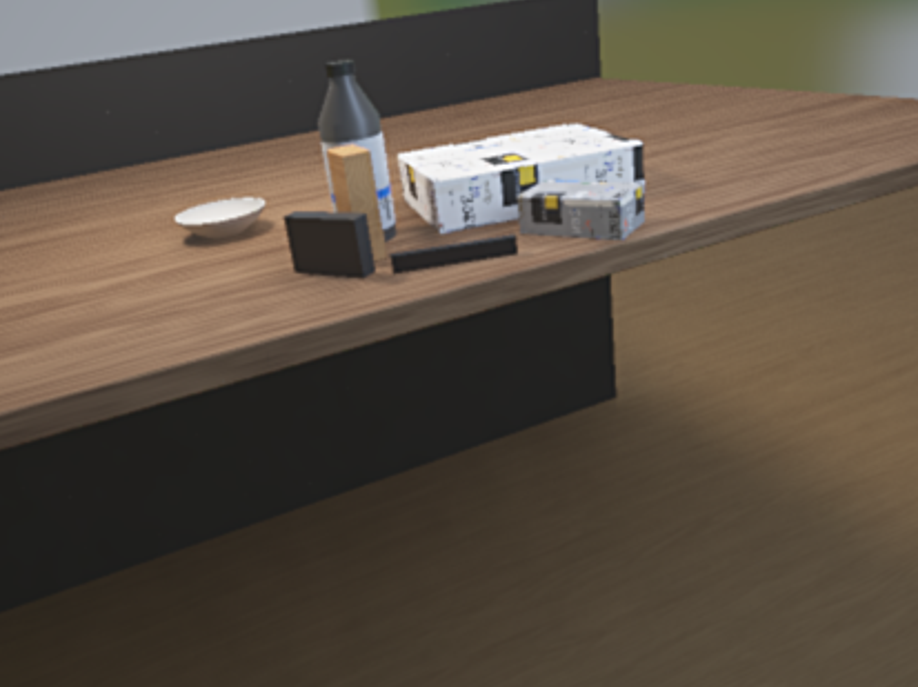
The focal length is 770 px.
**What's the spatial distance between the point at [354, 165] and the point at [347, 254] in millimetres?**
About 88 millimeters

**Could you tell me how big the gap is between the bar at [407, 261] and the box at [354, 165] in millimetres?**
About 42 millimeters

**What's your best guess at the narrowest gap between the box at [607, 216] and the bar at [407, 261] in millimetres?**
About 53 millimeters

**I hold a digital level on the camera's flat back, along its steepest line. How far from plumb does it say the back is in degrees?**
About 25 deg

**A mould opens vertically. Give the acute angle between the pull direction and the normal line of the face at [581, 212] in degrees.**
About 90 deg

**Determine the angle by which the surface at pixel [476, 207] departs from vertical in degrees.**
About 0 deg

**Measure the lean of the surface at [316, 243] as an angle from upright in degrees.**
About 0 deg

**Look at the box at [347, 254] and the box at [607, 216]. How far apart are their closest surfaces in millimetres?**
About 164 millimeters

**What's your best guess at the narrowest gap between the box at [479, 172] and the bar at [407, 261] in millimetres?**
About 100 millimeters

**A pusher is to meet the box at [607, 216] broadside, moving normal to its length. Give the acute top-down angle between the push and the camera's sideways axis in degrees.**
About 55 deg

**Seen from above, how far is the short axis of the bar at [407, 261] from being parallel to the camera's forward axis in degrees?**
About 8 deg

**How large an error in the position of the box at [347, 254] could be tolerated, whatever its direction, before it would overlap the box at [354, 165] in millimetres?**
About 14 millimeters

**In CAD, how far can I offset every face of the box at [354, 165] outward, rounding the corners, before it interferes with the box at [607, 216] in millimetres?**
About 143 millimeters

